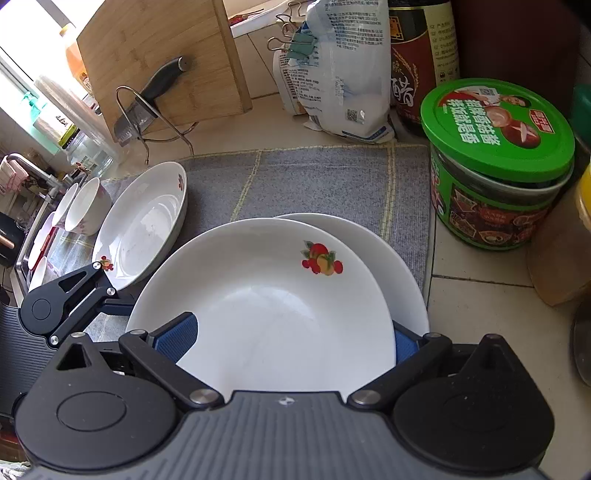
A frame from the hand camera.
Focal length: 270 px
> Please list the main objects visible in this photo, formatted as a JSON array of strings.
["white plates", "white bowls", "grey cloth", "wooden board", "knife", "metal wire rack", "plastic bag", "dark bottle with a label", "jar", "faucet", "black gripper"]
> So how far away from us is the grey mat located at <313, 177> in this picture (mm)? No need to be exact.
245
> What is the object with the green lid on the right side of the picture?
It is a jar with a printed label.
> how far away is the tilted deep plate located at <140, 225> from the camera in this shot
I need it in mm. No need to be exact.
329
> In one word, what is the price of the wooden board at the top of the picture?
Unknown
